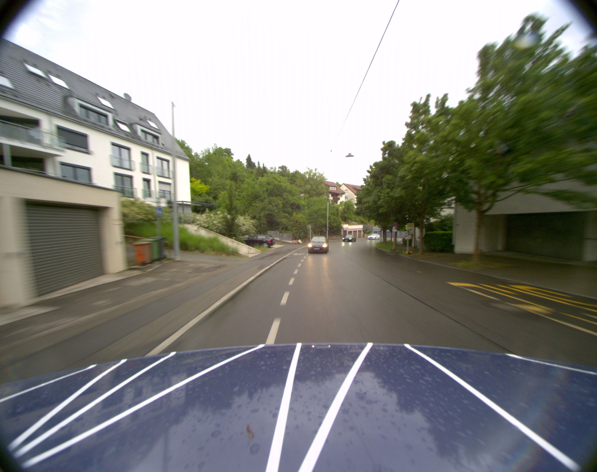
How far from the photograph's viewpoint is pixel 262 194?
35.3 metres

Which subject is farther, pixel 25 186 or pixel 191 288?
pixel 191 288

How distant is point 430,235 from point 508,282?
13.6 meters

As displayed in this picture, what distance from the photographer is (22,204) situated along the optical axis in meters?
4.47

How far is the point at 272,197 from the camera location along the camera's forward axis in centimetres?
3732

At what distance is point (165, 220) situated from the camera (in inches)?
573

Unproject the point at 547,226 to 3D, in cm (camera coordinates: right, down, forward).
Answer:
(1374, -66, 1163)

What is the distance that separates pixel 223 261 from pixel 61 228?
7220 millimetres

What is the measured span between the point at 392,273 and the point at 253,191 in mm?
31029

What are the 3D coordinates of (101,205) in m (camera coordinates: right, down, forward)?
(-6.37, -1.05, 6.76)

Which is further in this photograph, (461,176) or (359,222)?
(359,222)

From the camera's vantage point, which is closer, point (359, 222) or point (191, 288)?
point (191, 288)

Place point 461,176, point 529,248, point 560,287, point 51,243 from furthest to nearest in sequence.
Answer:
1. point 529,248
2. point 461,176
3. point 560,287
4. point 51,243

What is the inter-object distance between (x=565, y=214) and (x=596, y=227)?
1.36 meters

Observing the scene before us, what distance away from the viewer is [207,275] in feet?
28.7

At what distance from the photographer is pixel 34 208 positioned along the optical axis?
5011 mm

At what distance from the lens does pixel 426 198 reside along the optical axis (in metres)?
14.4

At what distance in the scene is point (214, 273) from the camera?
30.6 ft

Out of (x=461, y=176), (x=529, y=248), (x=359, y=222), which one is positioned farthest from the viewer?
(x=359, y=222)

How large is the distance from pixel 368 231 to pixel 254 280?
72189 mm

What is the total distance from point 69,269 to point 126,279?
5.18 feet

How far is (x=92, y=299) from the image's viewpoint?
17.8 feet

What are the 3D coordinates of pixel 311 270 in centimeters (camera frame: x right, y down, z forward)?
(57, 156, 1034)
